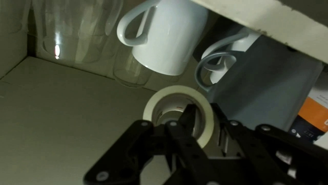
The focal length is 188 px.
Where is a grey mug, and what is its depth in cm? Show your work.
Pixel: (259, 85)
Opposite edges: (205, 58), (302, 103)
Apparent span = sqrt((302 - 205)^2 + (103 - 58)^2) = 107 px
Actual span: about 11.2 cm
Depth = focal length * actual span / apparent span = 188 * 11.2 / 107 = 19.7 cm
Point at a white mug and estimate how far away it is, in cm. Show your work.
Pixel: (170, 38)
Opposite edges: (129, 11), (195, 48)
Apparent span = sqrt((195 - 129)^2 + (48 - 11)^2) = 76 px
Actual span: about 9.6 cm
Depth = focal length * actual span / apparent span = 188 * 9.6 / 76 = 23.7 cm
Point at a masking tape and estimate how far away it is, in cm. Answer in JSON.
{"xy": [176, 90], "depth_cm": 16.8}
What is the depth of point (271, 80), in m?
0.18
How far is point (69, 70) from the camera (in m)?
0.45
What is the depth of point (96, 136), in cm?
32.7
